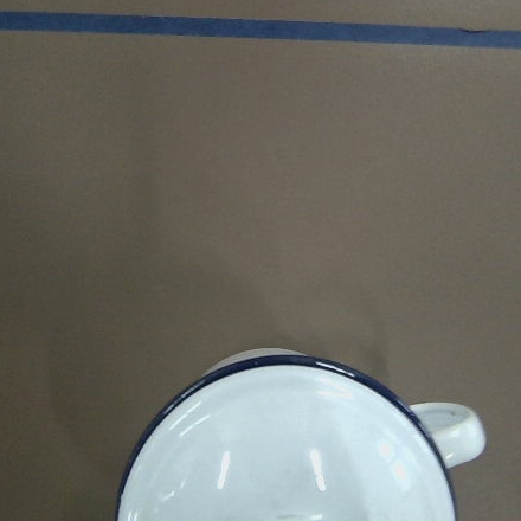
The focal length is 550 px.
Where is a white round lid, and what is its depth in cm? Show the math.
Location: (278, 467)
Edge pixels: (132, 456), (438, 456)
Apparent span = 438 - 132 = 306 px
True span ≈ 10.2 cm
Distance = focal length · true span / apparent span = 550 · 10.2 / 306 = 18.3 cm
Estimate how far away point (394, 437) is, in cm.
17.7
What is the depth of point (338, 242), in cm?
28.4
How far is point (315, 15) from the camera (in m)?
0.285
